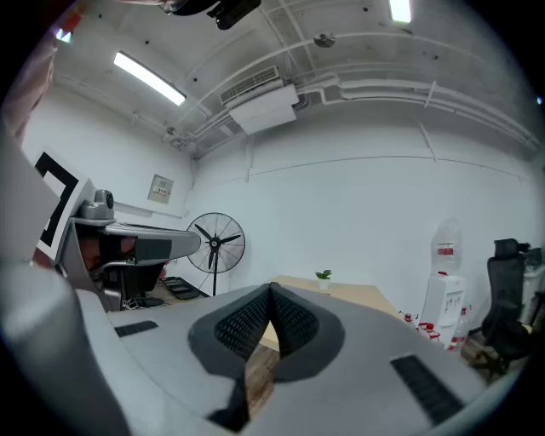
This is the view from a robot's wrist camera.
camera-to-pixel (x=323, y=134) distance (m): 1.47
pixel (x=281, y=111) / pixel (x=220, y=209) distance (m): 1.70
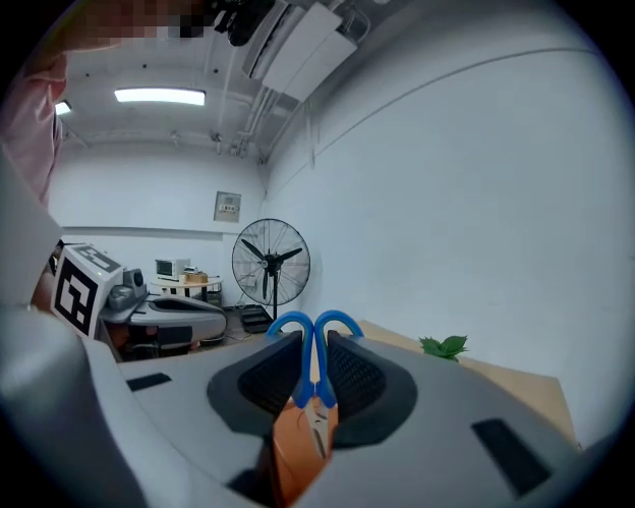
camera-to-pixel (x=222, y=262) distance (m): 2.38
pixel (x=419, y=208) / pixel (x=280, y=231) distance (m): 0.98
